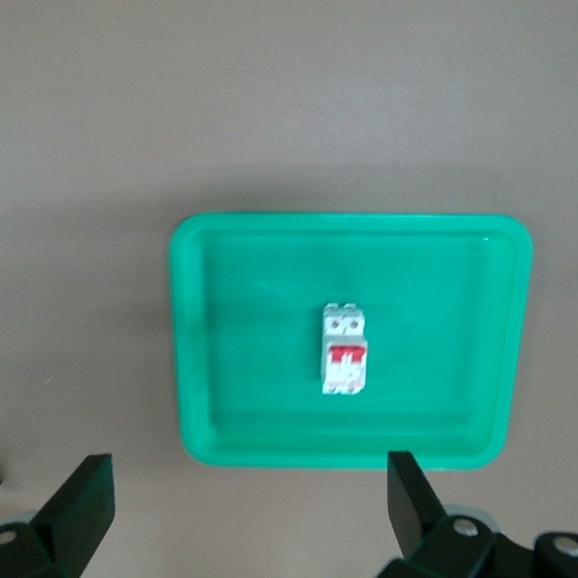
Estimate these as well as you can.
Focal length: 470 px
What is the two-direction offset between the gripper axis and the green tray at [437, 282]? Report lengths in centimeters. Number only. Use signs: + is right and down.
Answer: 16.8, -3.4
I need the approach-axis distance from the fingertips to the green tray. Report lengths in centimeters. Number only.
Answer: 29.9
